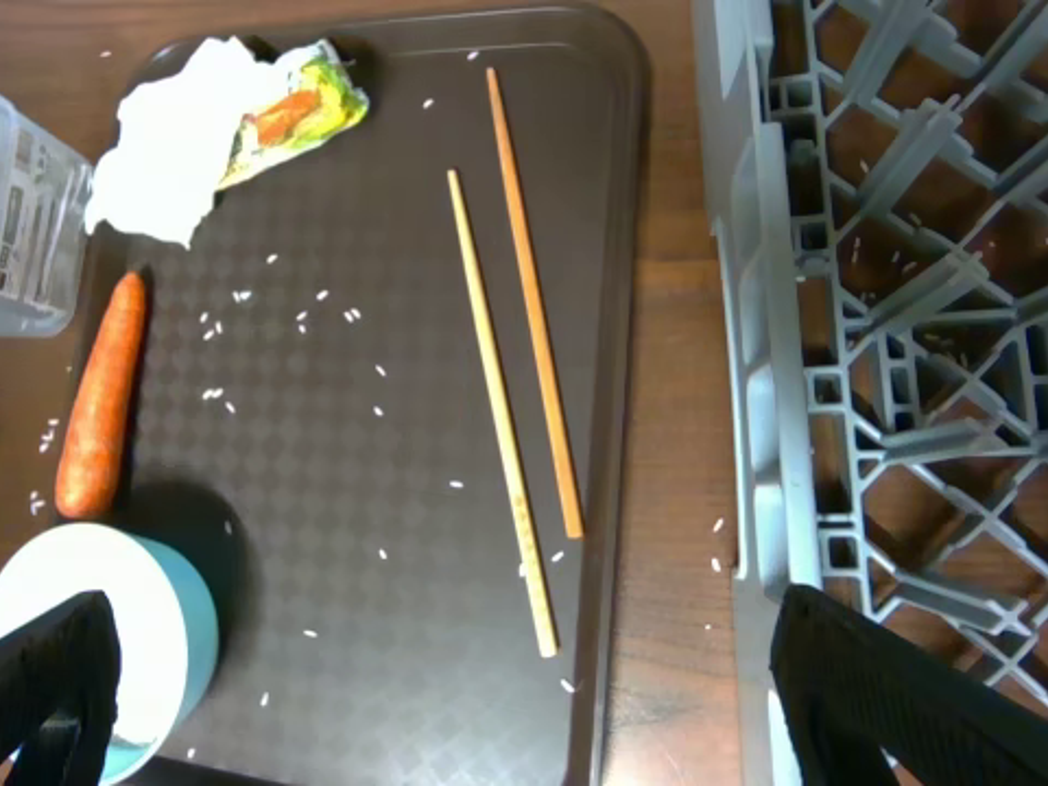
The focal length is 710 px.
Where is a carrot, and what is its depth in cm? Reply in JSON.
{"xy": [88, 479], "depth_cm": 36.8}
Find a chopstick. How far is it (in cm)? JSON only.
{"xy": [538, 599], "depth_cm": 32.2}
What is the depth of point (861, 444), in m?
0.291
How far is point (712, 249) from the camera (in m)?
0.329
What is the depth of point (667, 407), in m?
0.324
